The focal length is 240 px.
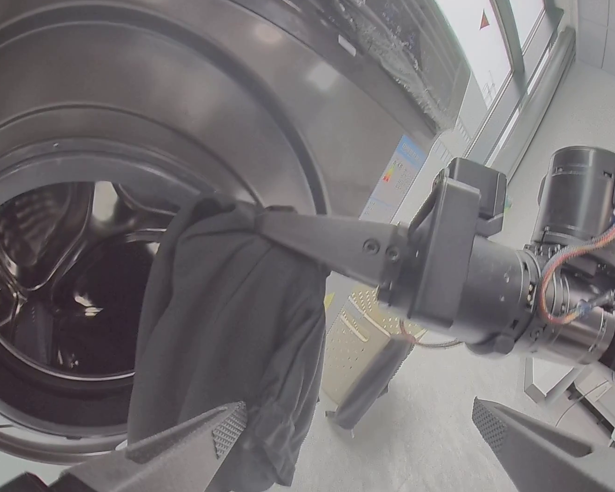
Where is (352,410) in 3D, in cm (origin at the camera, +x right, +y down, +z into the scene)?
(11.0, 45.4, 56.2)

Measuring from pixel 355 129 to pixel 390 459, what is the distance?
2.780 ft

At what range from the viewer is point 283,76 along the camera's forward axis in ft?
0.456

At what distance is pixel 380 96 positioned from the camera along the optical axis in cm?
18.0

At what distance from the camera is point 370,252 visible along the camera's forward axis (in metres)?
0.108

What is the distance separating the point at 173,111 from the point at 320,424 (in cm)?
77.7

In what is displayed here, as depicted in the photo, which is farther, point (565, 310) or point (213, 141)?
point (213, 141)

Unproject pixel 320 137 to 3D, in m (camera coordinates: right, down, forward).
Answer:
(0.008, -0.083, 0.180)

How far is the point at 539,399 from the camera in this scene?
3.008 feet

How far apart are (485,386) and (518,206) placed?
1.550 meters

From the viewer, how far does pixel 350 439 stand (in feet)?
1.892

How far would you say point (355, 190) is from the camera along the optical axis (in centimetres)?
23.1

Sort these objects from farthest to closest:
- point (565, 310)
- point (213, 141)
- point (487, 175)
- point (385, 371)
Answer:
point (385, 371)
point (213, 141)
point (487, 175)
point (565, 310)

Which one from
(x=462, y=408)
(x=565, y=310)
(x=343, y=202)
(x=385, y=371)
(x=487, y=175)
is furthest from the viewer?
(x=462, y=408)

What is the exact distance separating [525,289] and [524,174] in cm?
234.3

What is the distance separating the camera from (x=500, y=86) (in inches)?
50.50

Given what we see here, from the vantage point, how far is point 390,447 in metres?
0.571

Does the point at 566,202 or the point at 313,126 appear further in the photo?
the point at 313,126

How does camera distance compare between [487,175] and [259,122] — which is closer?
[487,175]

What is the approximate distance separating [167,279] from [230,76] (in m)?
0.118

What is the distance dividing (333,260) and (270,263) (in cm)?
3.2

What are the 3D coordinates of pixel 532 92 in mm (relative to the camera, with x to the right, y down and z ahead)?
(1713, -1355, 1264)

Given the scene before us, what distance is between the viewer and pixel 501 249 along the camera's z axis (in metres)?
0.091
